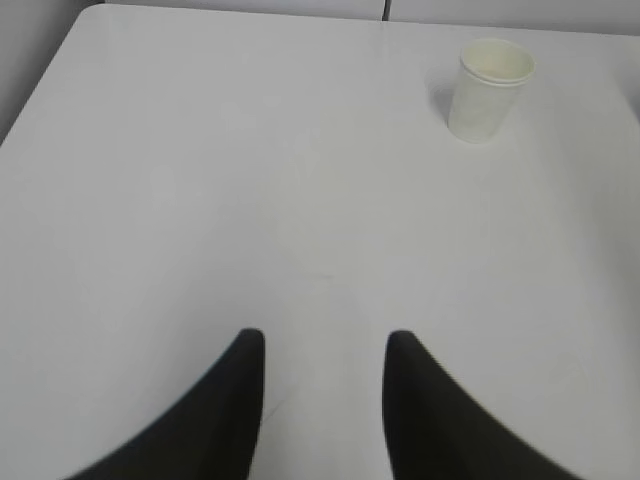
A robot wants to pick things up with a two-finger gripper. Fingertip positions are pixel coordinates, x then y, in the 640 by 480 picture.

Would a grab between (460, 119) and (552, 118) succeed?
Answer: No

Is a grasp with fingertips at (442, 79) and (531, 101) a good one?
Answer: Yes

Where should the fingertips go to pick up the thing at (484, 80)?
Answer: [[444, 72], [533, 97]]

